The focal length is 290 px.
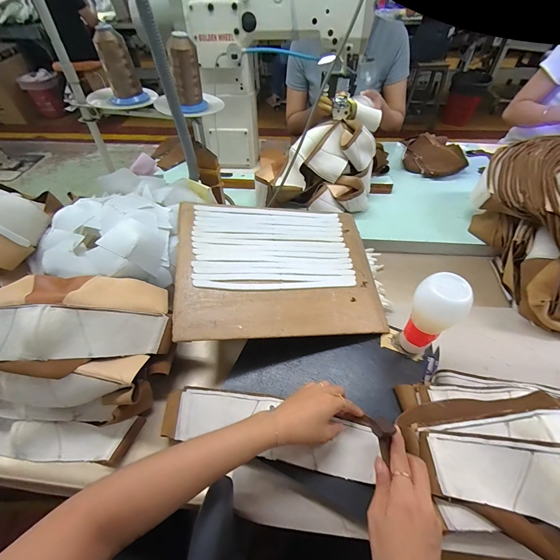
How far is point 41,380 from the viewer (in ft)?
1.362

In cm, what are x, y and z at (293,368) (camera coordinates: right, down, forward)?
(2.3, 15.6, 51.0)

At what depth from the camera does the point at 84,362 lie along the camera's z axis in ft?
1.388

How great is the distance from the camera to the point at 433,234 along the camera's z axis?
28.34 inches

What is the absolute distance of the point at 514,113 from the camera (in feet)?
3.103

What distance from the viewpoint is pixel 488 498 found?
1.221 feet

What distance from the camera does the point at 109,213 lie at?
1.706ft

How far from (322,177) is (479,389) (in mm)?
545

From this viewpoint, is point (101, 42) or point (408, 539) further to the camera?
point (101, 42)

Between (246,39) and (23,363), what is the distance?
2.609 ft

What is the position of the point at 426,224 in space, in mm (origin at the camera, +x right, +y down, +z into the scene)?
(375, -141, 743)

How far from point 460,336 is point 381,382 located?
20.4cm

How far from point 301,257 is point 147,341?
31.2cm

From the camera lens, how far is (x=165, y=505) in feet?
1.000

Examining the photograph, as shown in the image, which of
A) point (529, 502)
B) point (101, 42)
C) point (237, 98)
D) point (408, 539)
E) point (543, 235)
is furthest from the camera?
point (237, 98)

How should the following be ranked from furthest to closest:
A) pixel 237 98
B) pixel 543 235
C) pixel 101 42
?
1. pixel 237 98
2. pixel 543 235
3. pixel 101 42

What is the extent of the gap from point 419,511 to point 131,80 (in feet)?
2.509

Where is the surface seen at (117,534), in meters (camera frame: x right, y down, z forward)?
(-0.154, 0.241, 0.274)

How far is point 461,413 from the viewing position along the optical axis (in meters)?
0.440

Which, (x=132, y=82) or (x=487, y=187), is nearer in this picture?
(x=132, y=82)

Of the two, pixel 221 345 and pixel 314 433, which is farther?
pixel 221 345

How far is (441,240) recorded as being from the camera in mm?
709

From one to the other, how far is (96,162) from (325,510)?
122.7 cm
